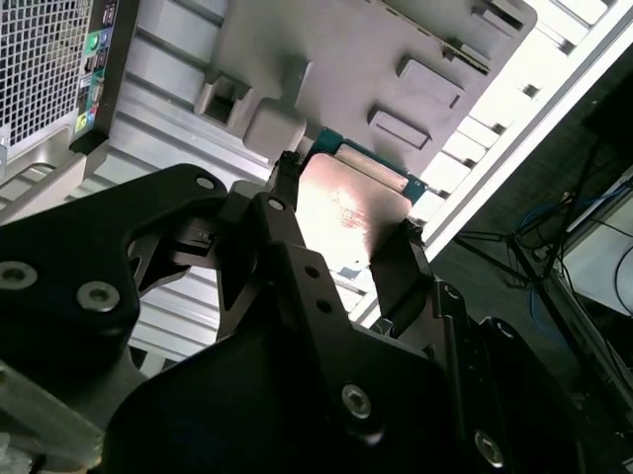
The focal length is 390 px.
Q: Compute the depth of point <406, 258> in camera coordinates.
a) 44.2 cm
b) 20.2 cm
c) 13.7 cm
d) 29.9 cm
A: c
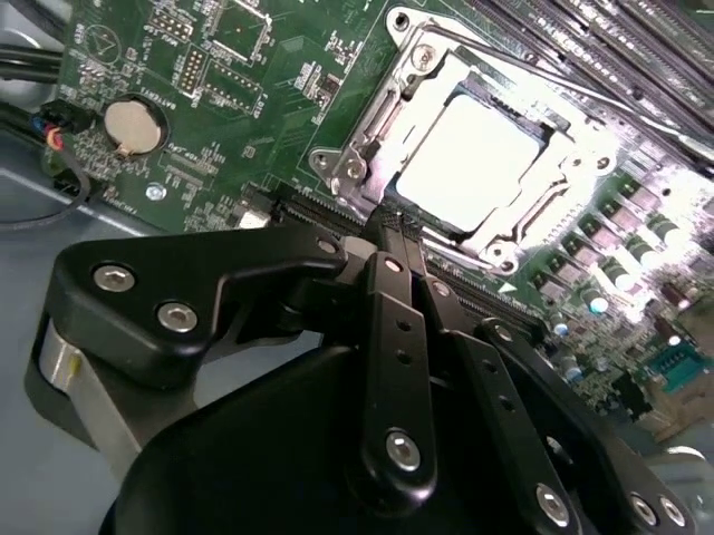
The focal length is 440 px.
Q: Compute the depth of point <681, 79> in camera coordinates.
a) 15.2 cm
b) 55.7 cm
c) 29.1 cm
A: a
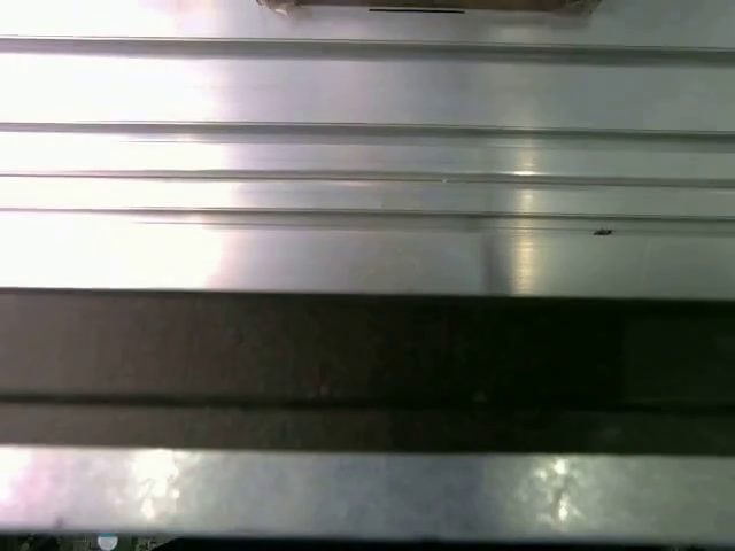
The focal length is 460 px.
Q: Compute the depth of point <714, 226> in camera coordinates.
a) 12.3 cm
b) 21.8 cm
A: b
